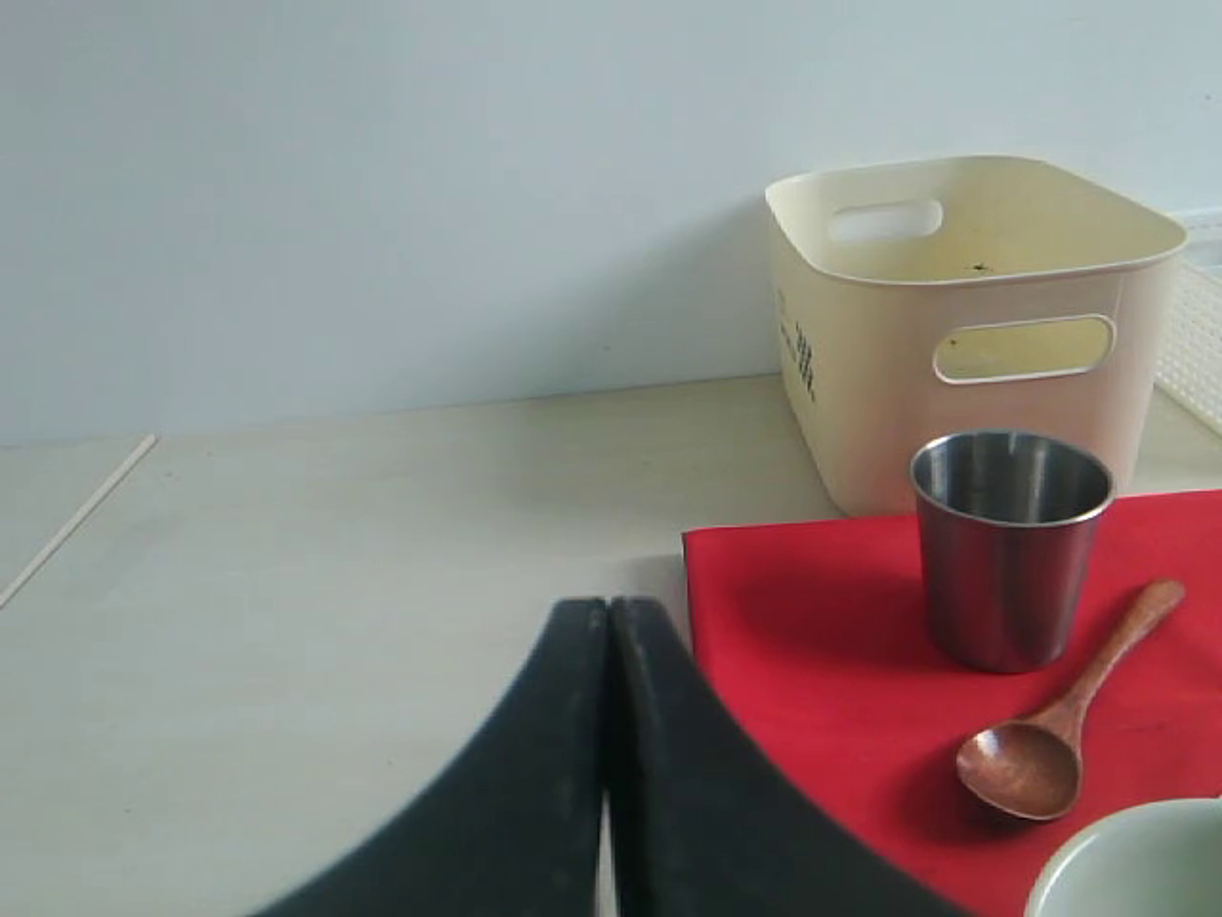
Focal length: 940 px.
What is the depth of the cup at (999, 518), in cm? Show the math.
Physical size ~ 9.7 cm
Endpoints: (955, 658), (1027, 433)
Size in the image = sqrt((1027 - 955)**2 + (658 - 433)**2) = 236 px
Depth = focal length * physical size / size in the image = 940 * 9.7 / 236 = 38.6 cm
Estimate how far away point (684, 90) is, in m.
0.589
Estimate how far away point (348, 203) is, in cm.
62.1
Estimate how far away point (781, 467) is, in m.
0.566
